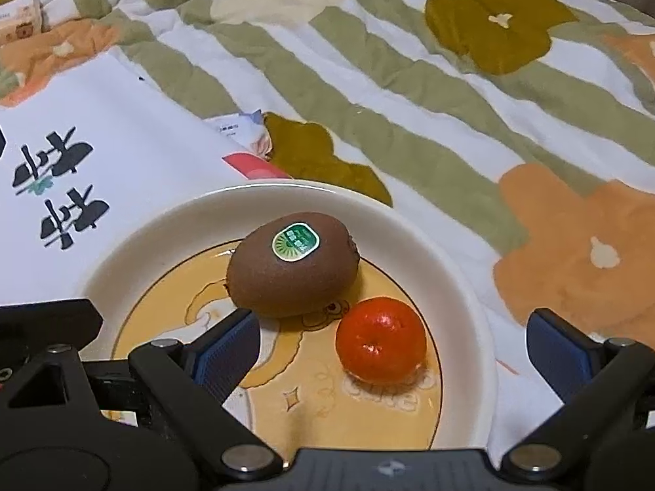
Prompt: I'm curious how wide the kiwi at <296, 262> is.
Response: 45 mm

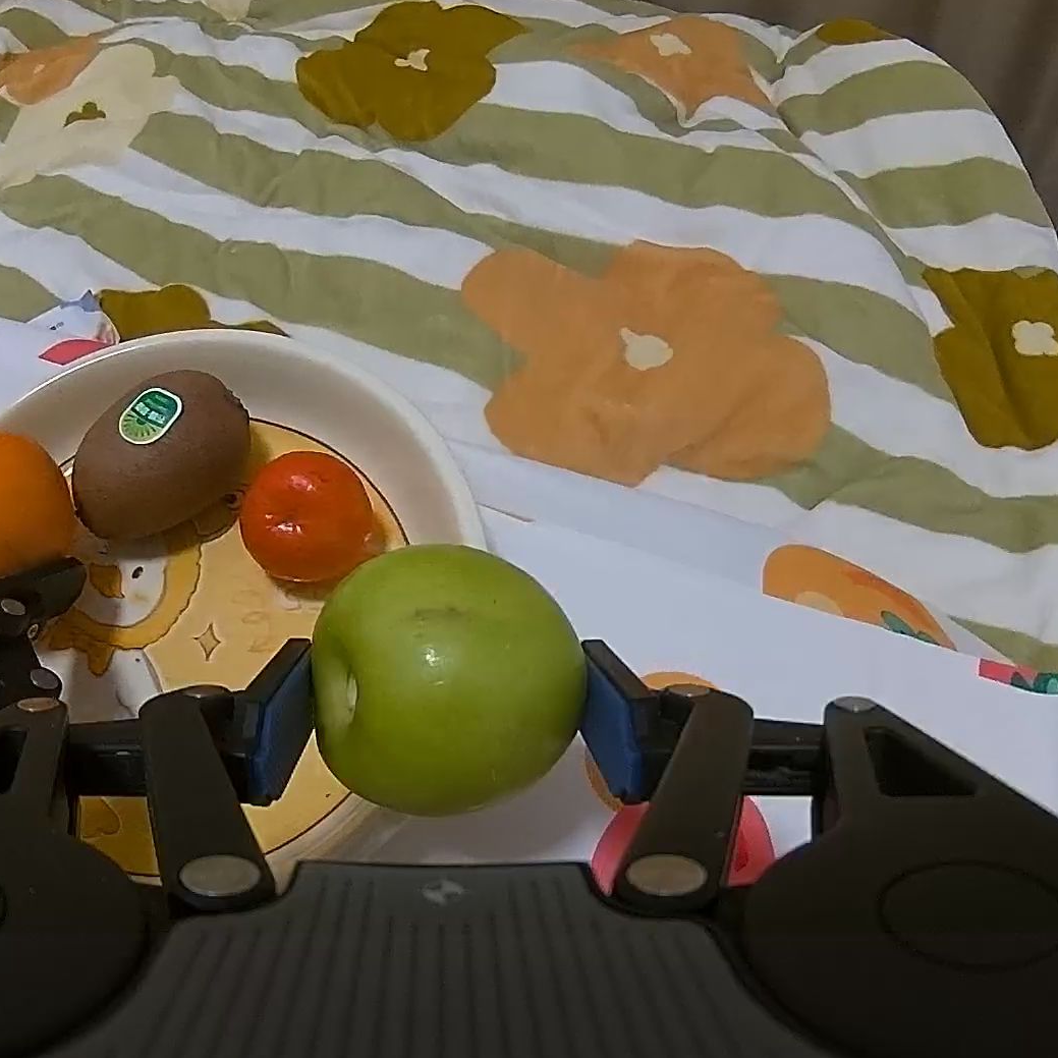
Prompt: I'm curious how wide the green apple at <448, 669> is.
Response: 44 mm

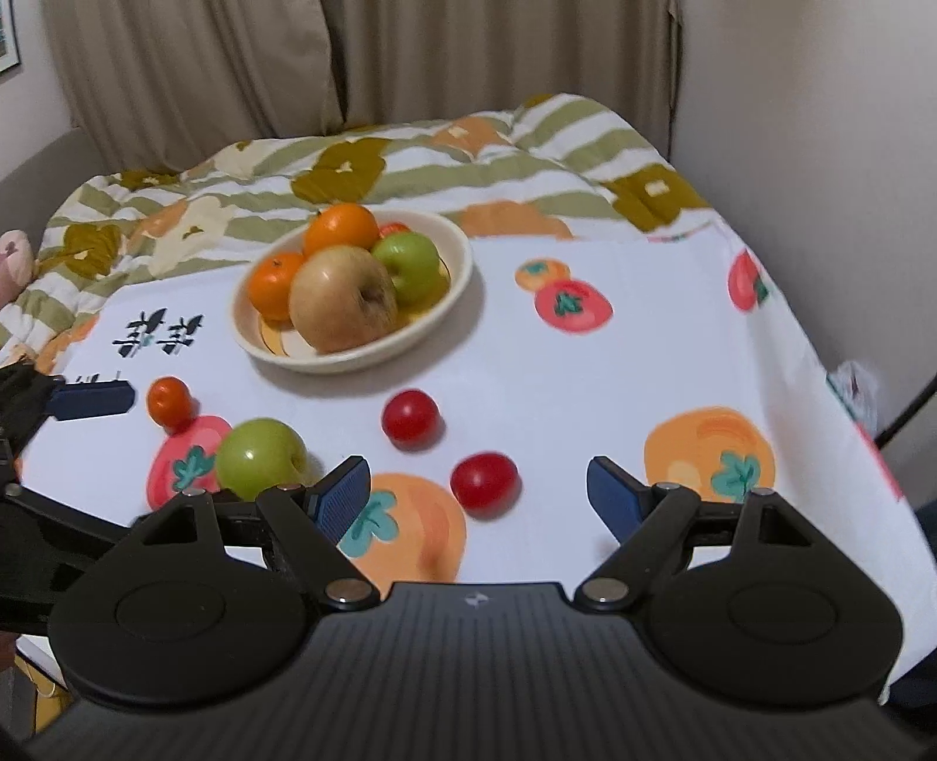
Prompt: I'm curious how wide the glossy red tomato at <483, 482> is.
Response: 33 mm

